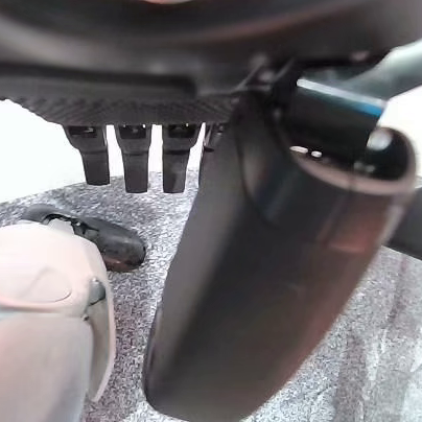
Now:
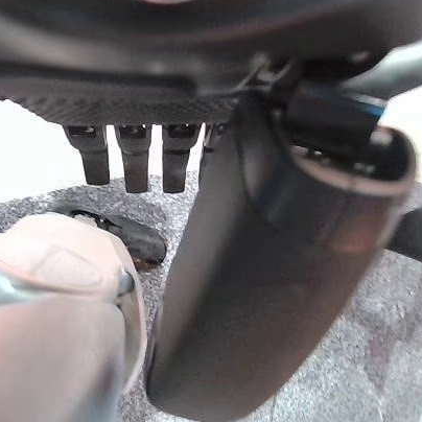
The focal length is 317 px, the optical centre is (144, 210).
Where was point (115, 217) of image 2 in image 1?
[92, 220]
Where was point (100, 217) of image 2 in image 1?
[77, 221]
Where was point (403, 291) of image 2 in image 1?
[384, 280]
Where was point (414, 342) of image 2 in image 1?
[395, 329]
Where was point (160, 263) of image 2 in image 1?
[140, 264]
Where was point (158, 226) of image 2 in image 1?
[137, 226]
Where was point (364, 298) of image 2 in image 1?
hidden
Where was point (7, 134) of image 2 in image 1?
out of view
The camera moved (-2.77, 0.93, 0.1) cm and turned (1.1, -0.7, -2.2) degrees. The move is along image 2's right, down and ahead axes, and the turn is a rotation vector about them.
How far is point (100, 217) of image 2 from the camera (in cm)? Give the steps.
Match in image 1: (77, 221)
Lens distortion: small
Without the rotation = (77, 221) rotated by (-1.1, 0.7, 2.2) degrees = (80, 225)
Shift in x = 80 - 100 = -20 px
Pixels from centre = 80 - 144 = -64 px
Depth = (focal length * move right - pixels from centre * move ahead) / shift = (317 * (-2.77) - (-64) * 0.1) / (-20) = (-878.09 - (-6.4)) / (-20) = -871.69 / (-20) = 43.6 cm
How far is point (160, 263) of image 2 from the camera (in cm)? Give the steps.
Match in image 1: (140, 264)
Lens distortion: small
Without the rotation = (140, 264) rotated by (-1.1, 0.7, 2.2) degrees = (142, 270)
Shift in x = 142 - 160 = -18 px
Pixels from centre = 142 - 144 = -2 px
Depth = (focal length * move right - pixels from centre * move ahead) / shift = (317 * (-2.77) - (-2) * 0.1) / (-18) = (-878.09 - (-0.2)) / (-18) = -877.89 / (-18) = 48.8 cm
